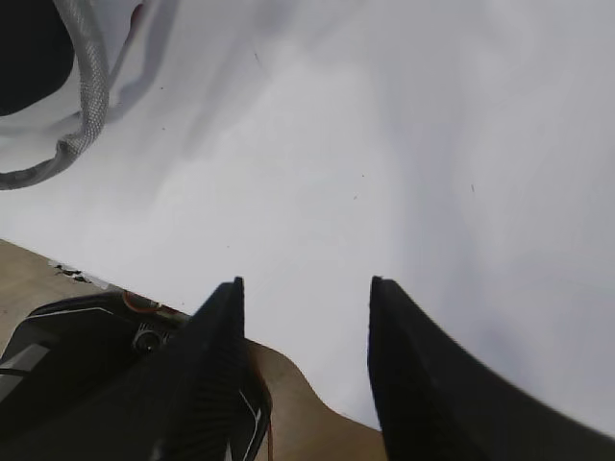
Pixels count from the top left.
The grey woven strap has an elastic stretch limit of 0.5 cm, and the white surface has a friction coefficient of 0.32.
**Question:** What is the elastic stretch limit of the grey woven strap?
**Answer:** 0.5 cm

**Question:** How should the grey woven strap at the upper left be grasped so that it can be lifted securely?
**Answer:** Pinch the strap firmly between the jaws.

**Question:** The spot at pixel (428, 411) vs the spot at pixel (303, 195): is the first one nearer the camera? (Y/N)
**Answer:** Y.

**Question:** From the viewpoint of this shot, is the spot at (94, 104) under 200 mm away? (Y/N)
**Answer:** N.

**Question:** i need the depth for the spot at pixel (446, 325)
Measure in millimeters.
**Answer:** 367 mm.

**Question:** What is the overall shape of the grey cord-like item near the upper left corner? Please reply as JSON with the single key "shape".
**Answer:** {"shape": "curved"}

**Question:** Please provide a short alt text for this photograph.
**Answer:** Black gripper jaws above a mostly bare white surface

